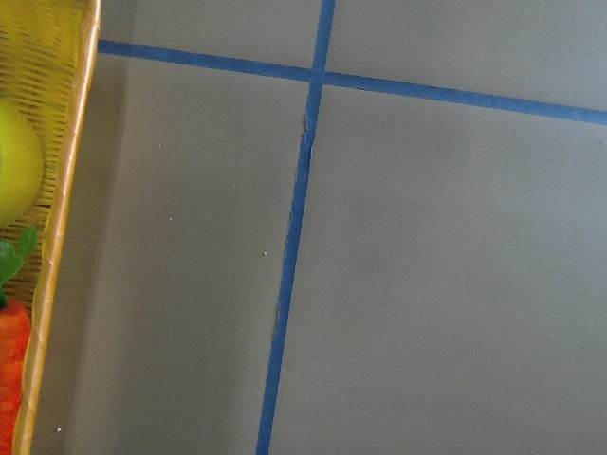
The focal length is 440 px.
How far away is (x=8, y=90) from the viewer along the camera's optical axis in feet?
1.07

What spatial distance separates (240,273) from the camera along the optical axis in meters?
0.34

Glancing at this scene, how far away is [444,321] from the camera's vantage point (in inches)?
13.34

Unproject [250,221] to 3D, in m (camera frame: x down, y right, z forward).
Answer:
(-0.004, -0.041, 0.337)

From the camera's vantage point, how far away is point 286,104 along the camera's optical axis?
1.099 feet

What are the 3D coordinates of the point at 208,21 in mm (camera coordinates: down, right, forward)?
(-155, -73, 333)

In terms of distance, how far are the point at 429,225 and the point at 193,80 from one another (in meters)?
0.21

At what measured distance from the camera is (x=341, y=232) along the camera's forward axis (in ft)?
1.11

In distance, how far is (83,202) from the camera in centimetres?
33.5

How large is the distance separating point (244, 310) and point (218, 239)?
5.8 cm

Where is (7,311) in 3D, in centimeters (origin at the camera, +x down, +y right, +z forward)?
(5.9, -20.6, 30.3)

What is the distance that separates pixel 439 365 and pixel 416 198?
0.13m

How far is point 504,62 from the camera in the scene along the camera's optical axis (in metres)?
0.33

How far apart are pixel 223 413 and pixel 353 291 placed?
13.9cm

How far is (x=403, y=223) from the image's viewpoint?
1.106 feet

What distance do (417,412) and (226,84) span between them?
0.29 m

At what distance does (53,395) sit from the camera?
0.34 meters

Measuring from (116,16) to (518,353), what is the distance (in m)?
0.40
